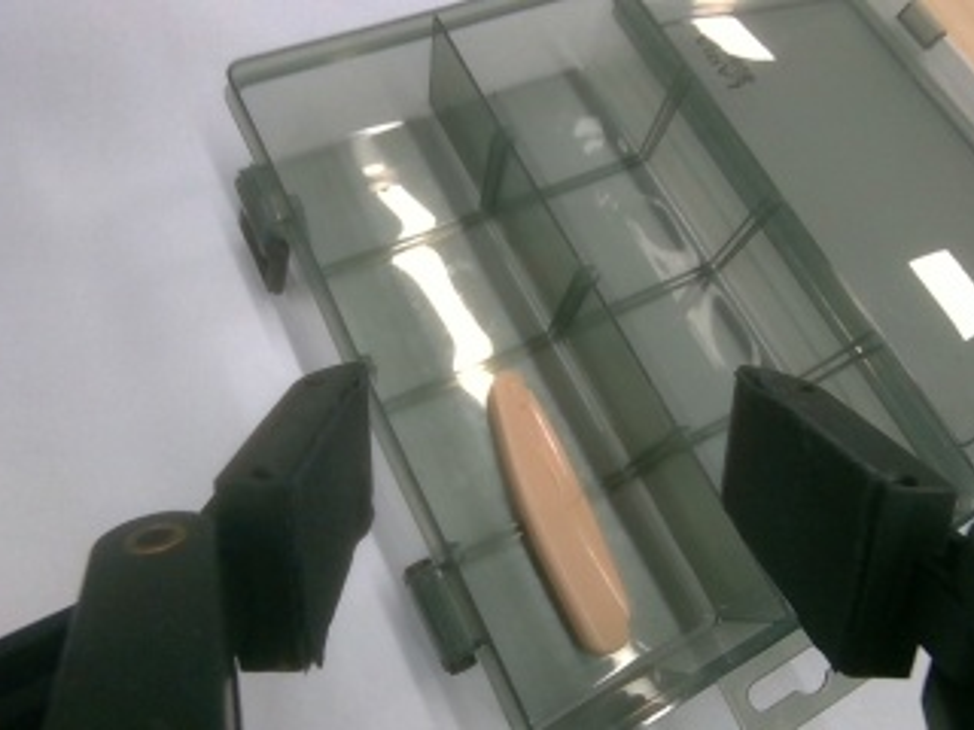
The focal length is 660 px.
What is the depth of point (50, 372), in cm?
18.8
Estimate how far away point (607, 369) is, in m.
0.19
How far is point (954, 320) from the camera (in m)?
0.23
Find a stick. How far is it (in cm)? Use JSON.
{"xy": [561, 506], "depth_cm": 18.0}
